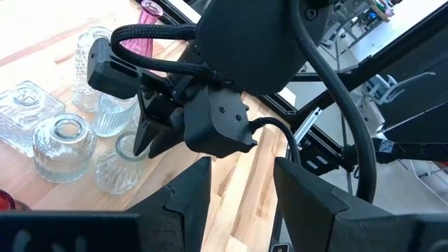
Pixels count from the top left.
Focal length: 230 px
EE-frame delta to the pink vase at (138, 45): left 16.2 centimeters, then up 5.6 centimeters, then forward 32.1 centimeters
